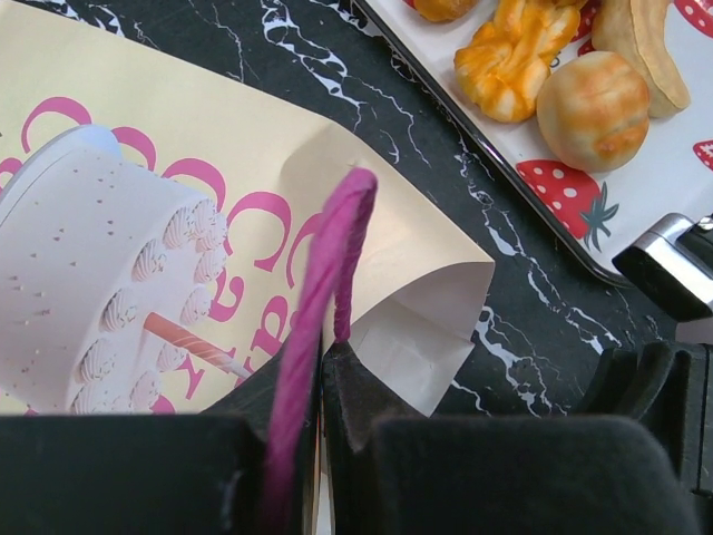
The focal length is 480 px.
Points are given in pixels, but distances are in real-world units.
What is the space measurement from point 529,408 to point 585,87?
217 millimetres

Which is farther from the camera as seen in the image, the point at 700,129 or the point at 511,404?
the point at 700,129

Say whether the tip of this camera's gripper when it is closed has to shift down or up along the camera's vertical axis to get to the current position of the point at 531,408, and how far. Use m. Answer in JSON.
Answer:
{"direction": "down", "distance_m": 0.077}

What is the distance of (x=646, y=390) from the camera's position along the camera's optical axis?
0.173 metres

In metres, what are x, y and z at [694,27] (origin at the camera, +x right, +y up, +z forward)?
(0.279, 0.198, 0.413)

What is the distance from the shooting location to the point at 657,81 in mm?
357

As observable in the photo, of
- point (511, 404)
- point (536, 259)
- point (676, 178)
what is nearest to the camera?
point (511, 404)

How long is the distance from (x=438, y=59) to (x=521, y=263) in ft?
0.543

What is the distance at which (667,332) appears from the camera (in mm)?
363

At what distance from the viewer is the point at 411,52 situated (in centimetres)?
35.6

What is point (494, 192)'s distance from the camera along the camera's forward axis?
362mm

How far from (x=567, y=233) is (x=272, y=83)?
0.238 metres

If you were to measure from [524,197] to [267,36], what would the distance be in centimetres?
22.5

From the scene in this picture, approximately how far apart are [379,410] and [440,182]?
0.295 meters

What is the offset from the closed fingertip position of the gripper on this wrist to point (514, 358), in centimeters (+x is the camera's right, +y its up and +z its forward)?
(12.1, -4.3, 19.3)

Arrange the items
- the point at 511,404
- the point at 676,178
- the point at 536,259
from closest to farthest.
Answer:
the point at 511,404, the point at 536,259, the point at 676,178

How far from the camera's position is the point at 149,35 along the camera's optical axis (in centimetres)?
34.3

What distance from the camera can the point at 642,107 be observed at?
328 millimetres

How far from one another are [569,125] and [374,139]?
0.132 meters

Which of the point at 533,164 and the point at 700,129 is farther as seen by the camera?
the point at 700,129

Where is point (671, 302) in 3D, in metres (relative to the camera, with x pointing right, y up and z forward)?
(0.131, -0.015, 0.207)

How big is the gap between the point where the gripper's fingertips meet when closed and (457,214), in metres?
0.230

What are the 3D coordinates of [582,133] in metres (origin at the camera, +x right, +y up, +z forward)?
(0.150, 0.089, 0.329)

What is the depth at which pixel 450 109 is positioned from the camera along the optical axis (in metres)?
0.355

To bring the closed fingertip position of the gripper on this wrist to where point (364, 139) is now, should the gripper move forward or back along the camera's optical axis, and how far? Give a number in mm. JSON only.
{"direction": "forward", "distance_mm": 204}

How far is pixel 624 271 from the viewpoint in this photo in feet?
0.739

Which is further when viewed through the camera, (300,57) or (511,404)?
(300,57)
